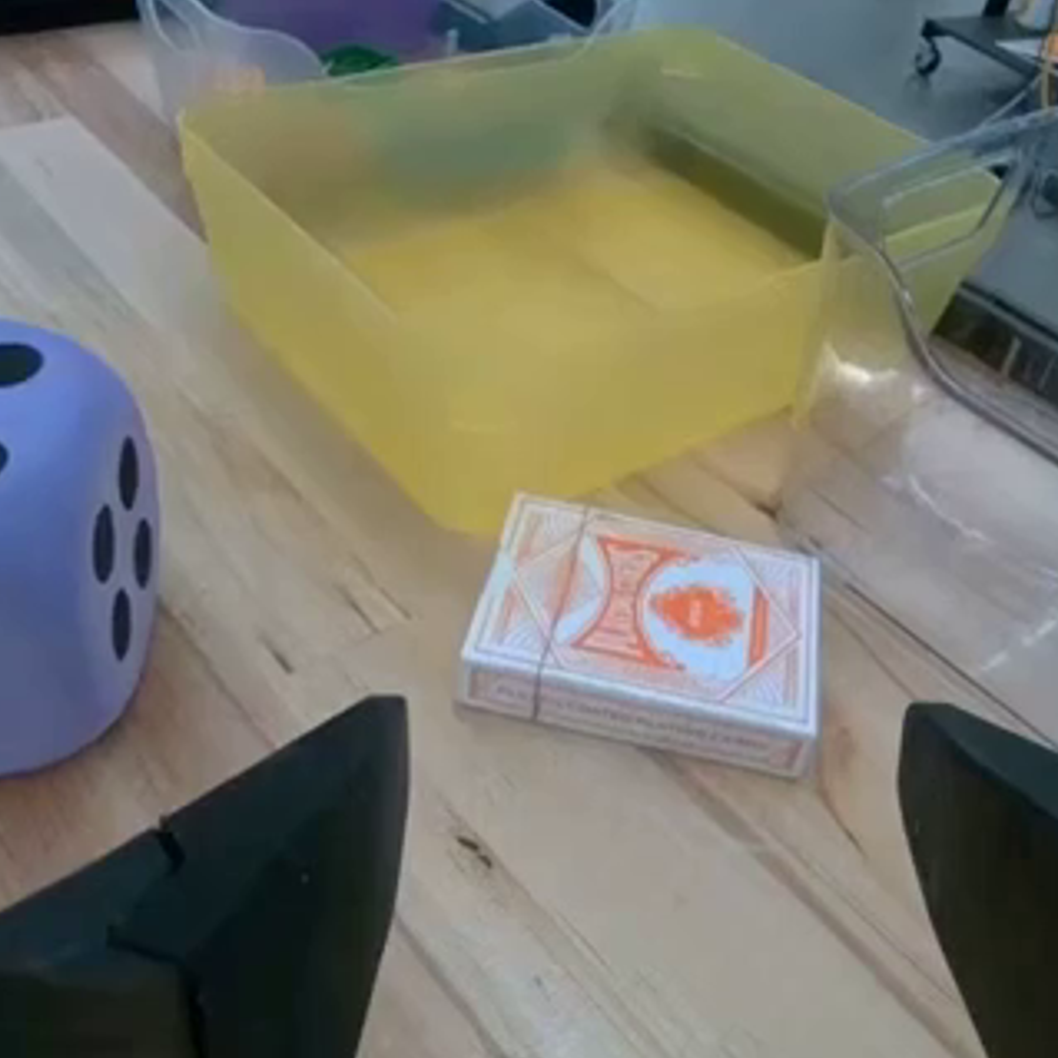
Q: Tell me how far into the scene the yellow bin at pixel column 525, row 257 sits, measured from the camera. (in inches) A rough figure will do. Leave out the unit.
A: 18
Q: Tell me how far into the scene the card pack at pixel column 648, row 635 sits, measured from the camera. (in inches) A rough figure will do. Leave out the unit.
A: 11
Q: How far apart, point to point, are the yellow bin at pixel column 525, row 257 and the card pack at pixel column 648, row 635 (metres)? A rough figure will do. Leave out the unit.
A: 0.23
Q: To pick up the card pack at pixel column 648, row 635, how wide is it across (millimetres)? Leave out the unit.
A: 90
